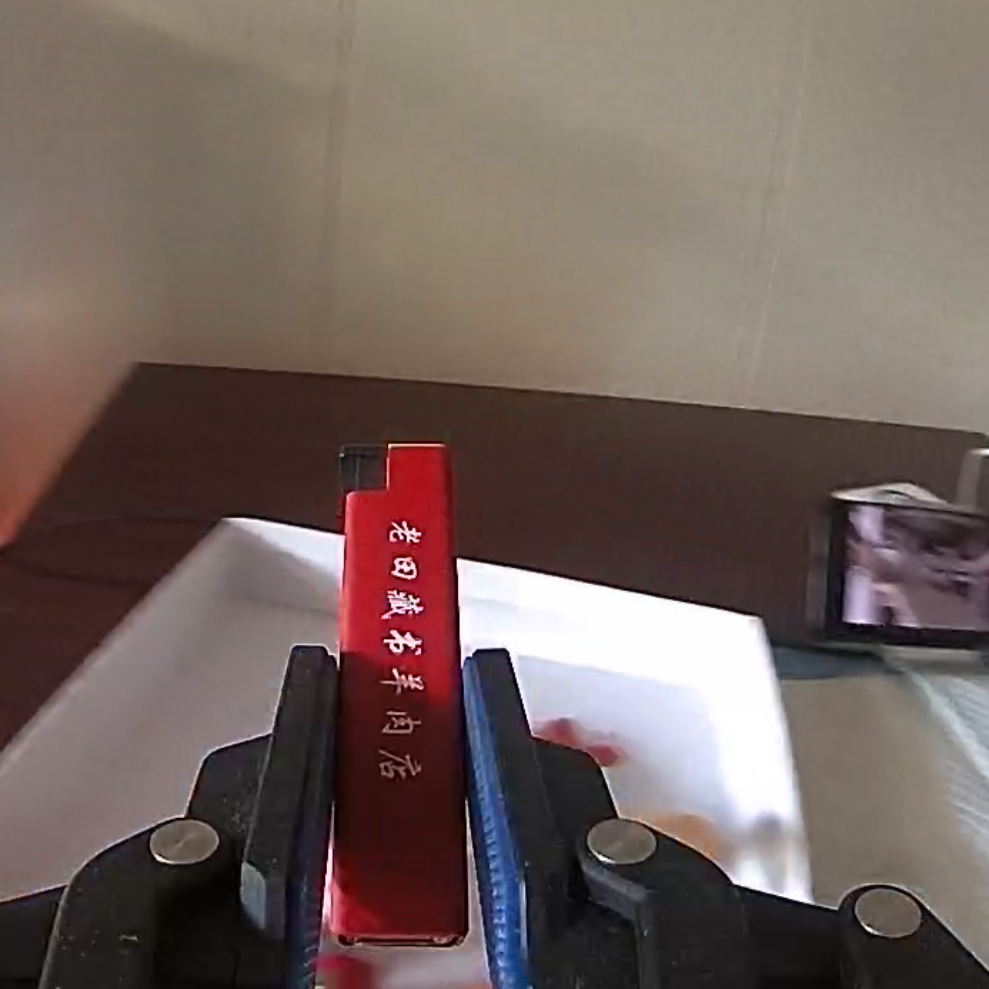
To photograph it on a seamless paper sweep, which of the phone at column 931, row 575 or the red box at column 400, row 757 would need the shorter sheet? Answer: The red box.
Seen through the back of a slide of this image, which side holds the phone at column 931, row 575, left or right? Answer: Left.
